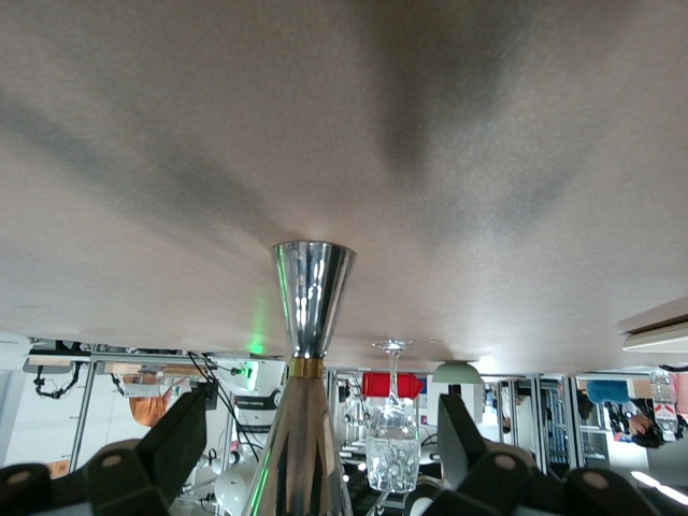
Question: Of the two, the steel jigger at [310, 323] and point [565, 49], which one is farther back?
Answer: The steel jigger at [310, 323]

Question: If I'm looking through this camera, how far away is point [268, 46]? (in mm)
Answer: 74 mm

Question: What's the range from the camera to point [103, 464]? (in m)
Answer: 0.104 m

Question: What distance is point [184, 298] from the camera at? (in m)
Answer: 0.324 m

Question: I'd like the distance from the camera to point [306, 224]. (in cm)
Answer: 15.9 cm

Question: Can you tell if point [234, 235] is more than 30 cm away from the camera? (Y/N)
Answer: N

